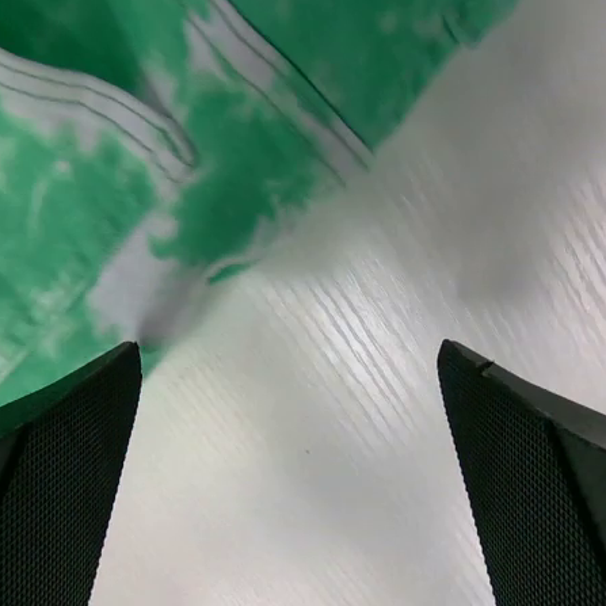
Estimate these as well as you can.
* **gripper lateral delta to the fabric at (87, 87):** 52 mm left
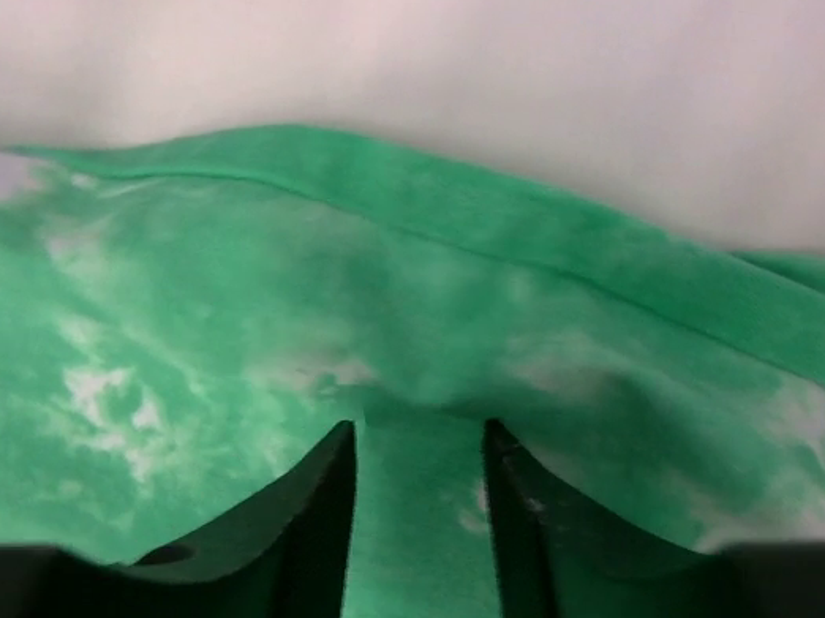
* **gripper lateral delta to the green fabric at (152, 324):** 62 mm left
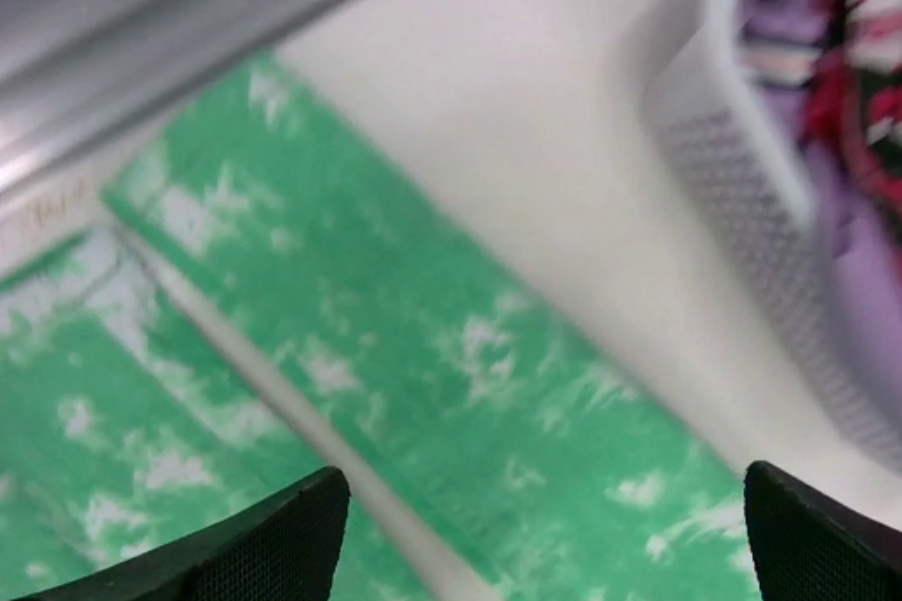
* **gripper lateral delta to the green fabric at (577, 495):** 18 mm right
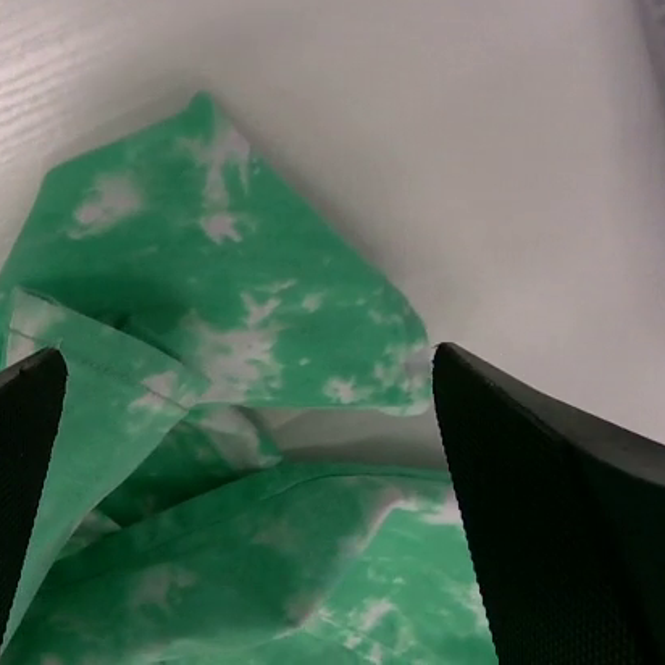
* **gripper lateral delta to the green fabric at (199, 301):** 20 mm left
